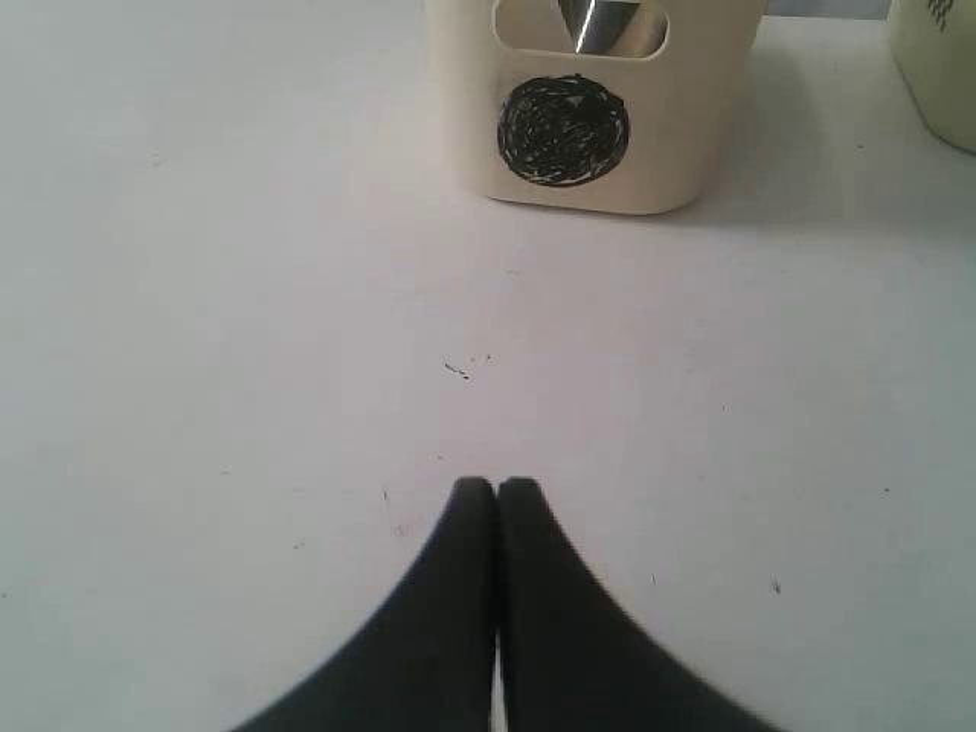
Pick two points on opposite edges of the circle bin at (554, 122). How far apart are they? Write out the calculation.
Real size ≈ 14.6 cm
Opposite edges: (443, 107), (729, 107)
Apparent size = 729 - 443 = 286 px
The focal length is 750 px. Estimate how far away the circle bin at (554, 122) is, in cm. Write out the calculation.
Depth = focal length · real size / apparent size = 750 · 14.6 / 286 = 38.3 cm
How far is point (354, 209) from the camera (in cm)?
42.9
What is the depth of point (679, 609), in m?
0.250
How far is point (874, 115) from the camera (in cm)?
52.7
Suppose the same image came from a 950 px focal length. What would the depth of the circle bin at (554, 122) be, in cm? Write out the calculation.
Depth = focal length · real size / apparent size = 950 · 14.6 / 286 = 48.5 cm
